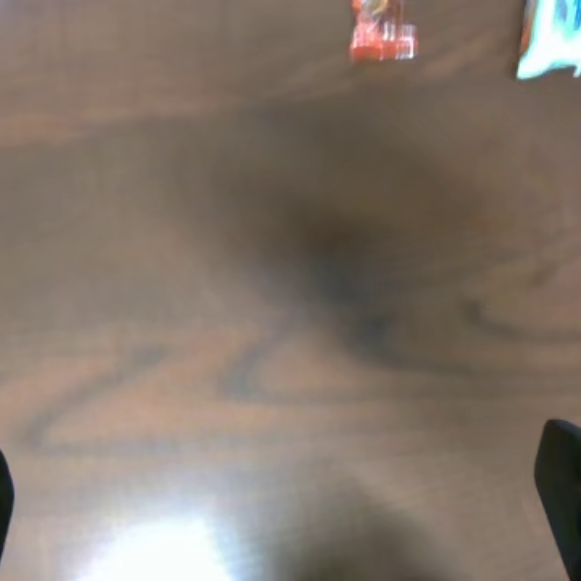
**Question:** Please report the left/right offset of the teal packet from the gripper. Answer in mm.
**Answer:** right: 226

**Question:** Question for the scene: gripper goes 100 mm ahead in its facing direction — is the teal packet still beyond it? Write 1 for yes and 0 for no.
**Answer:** 1

